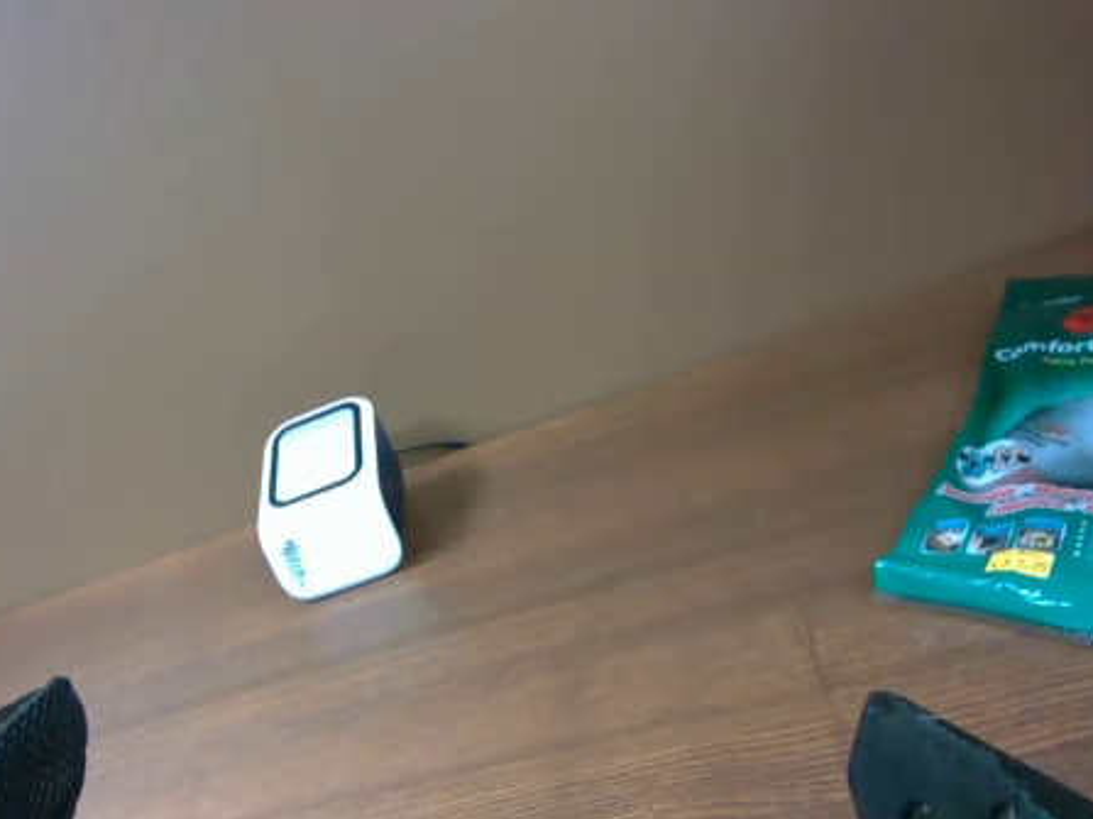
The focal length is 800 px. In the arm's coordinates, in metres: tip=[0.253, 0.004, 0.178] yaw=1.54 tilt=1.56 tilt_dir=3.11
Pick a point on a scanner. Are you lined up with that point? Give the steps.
Scanner: pixel (328, 499)
Where the gripper would land, going straight down: below the picture
Gap right in the picture ≈ -0.157 m
Gap up in the picture ≈ 0.378 m
Picture right, in the arm's axes = (cos(yaw), sin(yaw)) = (cos(1.54), sin(1.54)) = (0.031, 1.000)
Picture up, in the arm's axes = (-sin(yaw), cos(yaw)) = (-1.000, 0.031)
Move = gap right × picture right + gap up × picture up = -0.157 × (0.031, 1.000) + 0.378 × (-1.000, 0.031) = (-0.383, -0.145) m
New position = tip + move = (0.253, 0.004) + (-0.383, -0.145) = (-0.130, -0.141) m
Distance to move = √((-0.383)² + (-0.145)²) = 0.410 m
Lined up (within 0.02 m)? 0.410 ≥ 0.02, so no
